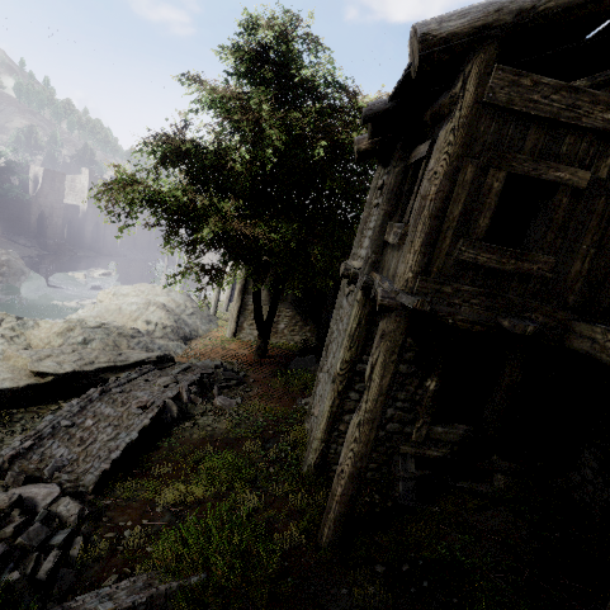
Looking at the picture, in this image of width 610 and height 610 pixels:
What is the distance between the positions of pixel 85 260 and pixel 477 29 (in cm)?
6790

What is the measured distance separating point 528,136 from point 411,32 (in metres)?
1.96

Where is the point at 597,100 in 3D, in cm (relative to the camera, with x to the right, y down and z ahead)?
(364, -251, 511)

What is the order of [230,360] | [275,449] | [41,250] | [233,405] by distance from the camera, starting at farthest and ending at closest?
[41,250], [230,360], [233,405], [275,449]

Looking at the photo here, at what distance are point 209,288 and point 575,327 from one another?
52.8 m

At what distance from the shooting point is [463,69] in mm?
5208

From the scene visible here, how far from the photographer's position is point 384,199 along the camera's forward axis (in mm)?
7591

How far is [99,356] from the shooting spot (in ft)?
47.3

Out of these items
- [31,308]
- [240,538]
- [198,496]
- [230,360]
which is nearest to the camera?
[240,538]

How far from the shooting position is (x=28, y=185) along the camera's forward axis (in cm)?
6412

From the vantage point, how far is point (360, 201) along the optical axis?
1635 centimetres

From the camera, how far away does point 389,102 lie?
270 inches

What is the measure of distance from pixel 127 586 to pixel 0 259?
1611 inches

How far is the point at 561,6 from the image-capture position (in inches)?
193

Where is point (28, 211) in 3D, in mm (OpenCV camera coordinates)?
(-38090, -12700, 58573)

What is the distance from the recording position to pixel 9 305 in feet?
97.4

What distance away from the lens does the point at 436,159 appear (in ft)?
17.7

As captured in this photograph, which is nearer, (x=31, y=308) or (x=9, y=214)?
(x=31, y=308)

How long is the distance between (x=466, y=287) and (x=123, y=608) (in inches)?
234

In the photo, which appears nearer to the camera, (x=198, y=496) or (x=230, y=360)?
(x=198, y=496)

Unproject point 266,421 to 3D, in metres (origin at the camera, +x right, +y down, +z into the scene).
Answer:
(-1.09, 3.42, 11.61)

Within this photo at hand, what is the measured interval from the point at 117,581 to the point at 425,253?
6262 mm

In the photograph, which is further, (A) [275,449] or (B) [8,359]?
(B) [8,359]
